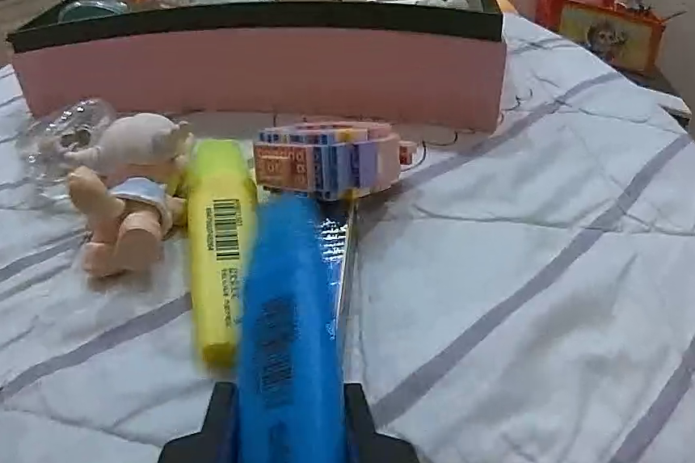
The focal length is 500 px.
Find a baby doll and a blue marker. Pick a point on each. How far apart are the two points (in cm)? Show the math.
Baby doll: at (125, 178), depth ≈ 18.2 cm
Blue marker: at (292, 382), depth ≈ 9.9 cm
Difference across the image ≈ 8.5 cm
Depth difference = 18.2 - 9.9 = 8.3 cm
Distance = √(difference across the image² + depth difference²) = √(8.5² + 8.3²) = 11.9 cm
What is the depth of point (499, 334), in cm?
13.5
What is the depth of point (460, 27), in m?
0.19
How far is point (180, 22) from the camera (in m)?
0.22
